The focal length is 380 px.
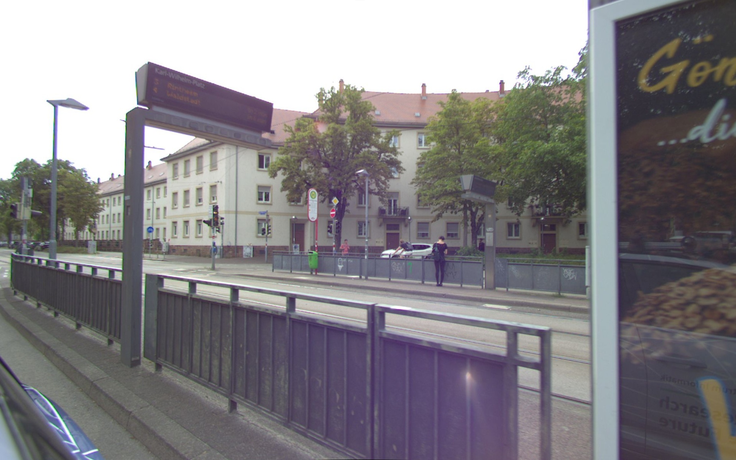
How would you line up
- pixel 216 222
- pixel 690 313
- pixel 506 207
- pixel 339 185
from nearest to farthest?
pixel 690 313 < pixel 216 222 < pixel 339 185 < pixel 506 207

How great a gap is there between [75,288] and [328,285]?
7988 mm

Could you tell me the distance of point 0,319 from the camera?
7149 mm

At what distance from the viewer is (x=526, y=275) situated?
10.8m

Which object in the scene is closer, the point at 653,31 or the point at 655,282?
the point at 653,31

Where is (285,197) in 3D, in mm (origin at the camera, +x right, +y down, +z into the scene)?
(-7281, -2872, 36210)

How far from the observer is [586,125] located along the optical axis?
1.36m

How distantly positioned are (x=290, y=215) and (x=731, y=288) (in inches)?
1263

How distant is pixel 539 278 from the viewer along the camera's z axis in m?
10.5

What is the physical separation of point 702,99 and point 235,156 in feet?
117

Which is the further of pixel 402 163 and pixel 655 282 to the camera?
pixel 402 163

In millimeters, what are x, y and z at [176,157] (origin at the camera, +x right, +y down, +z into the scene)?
(-18987, -7099, 39064)

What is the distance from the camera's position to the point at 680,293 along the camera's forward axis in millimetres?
8536

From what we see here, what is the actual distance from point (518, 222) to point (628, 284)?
30797mm

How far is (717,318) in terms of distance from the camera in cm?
672

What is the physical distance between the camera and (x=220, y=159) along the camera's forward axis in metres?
34.2

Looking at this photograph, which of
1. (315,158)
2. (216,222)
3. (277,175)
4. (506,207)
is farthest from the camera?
(506,207)

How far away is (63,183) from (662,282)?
66.8 meters

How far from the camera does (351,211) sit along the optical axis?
38250 mm

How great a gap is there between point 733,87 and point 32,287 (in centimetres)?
1034

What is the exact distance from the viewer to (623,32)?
4.26 ft

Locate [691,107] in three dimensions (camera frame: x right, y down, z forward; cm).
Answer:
(103, -37, 120)

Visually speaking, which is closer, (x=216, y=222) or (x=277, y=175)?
(x=216, y=222)
